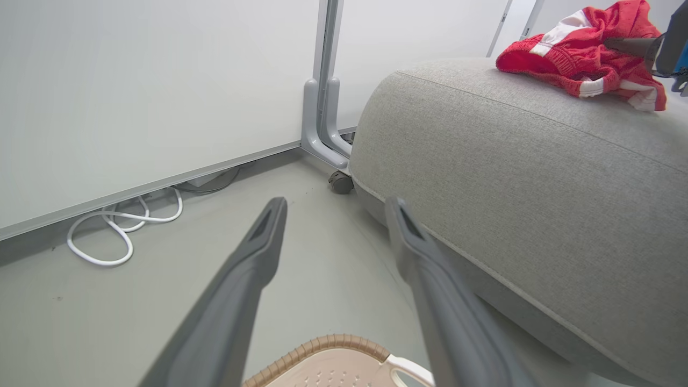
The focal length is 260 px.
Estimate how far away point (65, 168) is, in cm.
38.2
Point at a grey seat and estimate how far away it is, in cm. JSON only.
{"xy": [510, 177], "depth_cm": 31.7}
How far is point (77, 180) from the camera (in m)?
0.40
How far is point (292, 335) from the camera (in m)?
0.39
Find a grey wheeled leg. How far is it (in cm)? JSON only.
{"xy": [310, 123], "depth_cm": 70.9}
